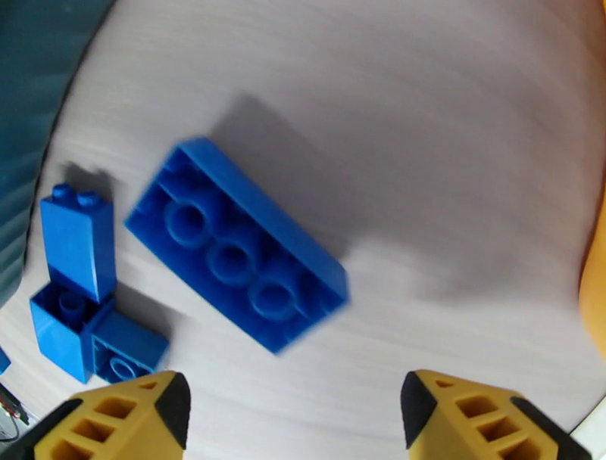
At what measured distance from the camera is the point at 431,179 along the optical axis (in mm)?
92

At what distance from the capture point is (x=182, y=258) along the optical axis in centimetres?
8.8

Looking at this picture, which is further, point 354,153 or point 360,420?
point 360,420

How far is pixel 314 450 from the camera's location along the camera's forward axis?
15.5 cm

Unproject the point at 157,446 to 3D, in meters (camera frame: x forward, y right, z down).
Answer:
(0.062, -0.038, 0.056)

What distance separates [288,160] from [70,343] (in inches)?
4.37

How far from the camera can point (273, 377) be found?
13.0cm

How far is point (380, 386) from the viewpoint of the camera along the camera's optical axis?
0.421 feet

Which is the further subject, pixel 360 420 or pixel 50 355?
pixel 360 420

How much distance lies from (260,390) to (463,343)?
93 mm

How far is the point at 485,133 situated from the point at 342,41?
0.053m

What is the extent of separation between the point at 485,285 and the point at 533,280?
2.6cm

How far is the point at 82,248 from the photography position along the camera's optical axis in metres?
0.095

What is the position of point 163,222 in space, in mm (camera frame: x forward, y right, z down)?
(87, -40, -3)

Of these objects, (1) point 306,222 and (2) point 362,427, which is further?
(2) point 362,427

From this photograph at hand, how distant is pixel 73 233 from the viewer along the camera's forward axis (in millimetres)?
94

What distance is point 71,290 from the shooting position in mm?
104

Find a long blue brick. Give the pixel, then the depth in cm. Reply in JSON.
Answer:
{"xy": [234, 246], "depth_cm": 8.9}
